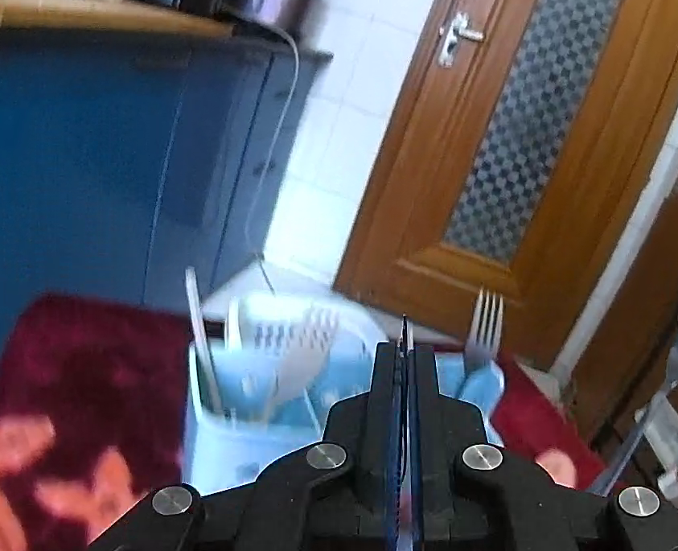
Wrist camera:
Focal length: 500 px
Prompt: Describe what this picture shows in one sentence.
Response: A black gripper reaches toward a light blue caddy holding forks and other utensils on a dark red patterned cloth, with blue cabinets and a wooden door behind it.

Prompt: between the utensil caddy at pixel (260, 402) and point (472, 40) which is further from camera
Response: point (472, 40)

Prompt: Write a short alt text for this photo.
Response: A robot gripper in front of a light blue utensil holder in a room with a wooden door.

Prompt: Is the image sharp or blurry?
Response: Somewhat blurry

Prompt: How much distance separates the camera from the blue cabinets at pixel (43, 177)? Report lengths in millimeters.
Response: 628 mm

